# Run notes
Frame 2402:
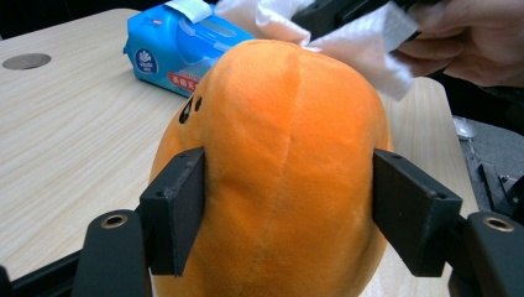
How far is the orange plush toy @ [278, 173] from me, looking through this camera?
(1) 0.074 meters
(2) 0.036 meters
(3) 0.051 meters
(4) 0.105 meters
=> 1
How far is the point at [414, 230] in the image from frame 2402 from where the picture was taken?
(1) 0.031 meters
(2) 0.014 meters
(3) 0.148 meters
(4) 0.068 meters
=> 4
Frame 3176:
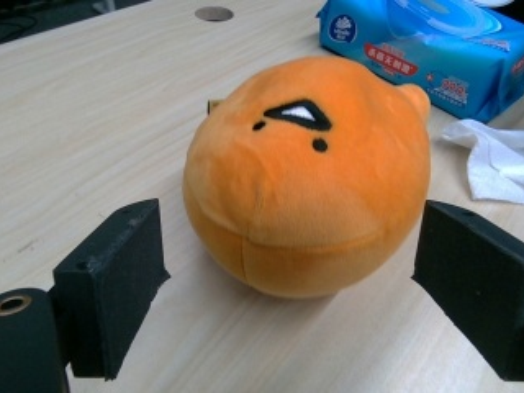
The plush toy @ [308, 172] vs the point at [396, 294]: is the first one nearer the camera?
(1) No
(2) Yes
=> 2
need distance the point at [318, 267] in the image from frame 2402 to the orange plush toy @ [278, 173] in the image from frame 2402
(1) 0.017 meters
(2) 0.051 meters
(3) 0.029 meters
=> 3
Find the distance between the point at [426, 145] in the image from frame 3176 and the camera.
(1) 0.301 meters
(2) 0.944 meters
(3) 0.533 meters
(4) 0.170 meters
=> 4
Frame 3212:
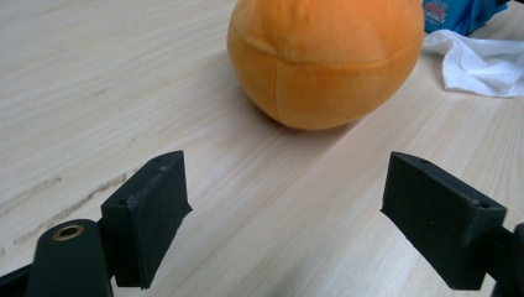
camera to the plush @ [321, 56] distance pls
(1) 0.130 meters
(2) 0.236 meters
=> 1
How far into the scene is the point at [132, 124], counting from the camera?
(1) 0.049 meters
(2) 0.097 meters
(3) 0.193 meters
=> 3
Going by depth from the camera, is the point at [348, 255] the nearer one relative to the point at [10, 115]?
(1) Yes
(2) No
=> 1
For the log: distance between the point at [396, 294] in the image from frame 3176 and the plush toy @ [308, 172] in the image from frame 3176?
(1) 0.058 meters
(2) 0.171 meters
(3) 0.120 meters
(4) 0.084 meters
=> 3
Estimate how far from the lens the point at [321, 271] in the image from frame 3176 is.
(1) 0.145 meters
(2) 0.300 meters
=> 1
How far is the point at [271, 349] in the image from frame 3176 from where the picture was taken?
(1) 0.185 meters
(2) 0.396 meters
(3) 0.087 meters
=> 1
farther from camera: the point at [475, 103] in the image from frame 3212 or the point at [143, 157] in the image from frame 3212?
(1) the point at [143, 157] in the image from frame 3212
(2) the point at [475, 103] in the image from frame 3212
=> 2
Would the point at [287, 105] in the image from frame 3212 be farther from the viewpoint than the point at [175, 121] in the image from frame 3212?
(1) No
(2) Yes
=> 1
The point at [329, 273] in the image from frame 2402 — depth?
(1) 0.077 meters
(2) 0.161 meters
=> 1
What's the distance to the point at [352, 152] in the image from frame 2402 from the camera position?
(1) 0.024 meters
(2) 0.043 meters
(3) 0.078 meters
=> 3
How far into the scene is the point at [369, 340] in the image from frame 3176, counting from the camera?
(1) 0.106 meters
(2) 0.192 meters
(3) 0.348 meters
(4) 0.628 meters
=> 2
